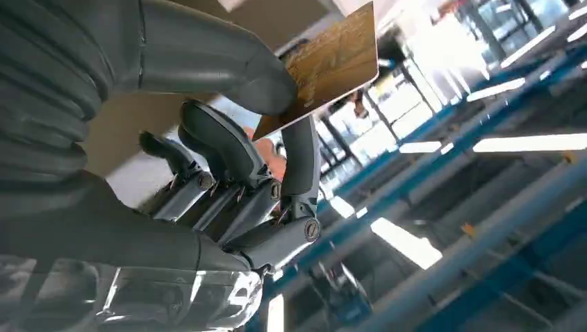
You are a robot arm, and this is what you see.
What's the length of the vector from the spot at x=525, y=198 to the spot at x=559, y=146? (Unit: feet) approx 2.1 ft
If I'm looking through this camera, how far away is the spot at x=543, y=251? (Unit: feet) Its depth is about 6.8 ft.
Depth estimate for the spot at x=404, y=317, please. (Unit: feet) 7.6 ft or so.
Which has the larger distance to the camera, the spot at x=530, y=314 or the spot at x=525, y=198? The more distant is the spot at x=525, y=198.
How far from the camera would you say the spot at x=443, y=313 is? (Unit: feet) 6.9 ft from the camera.
distance camera the spot at x=508, y=214
(Unit: feet) I'd say 7.4 ft.
Estimate how far the spot at x=443, y=313 lies from the spot at x=404, y=317 in the physical scene. (Unit: feet) The distance is about 1.1 ft.
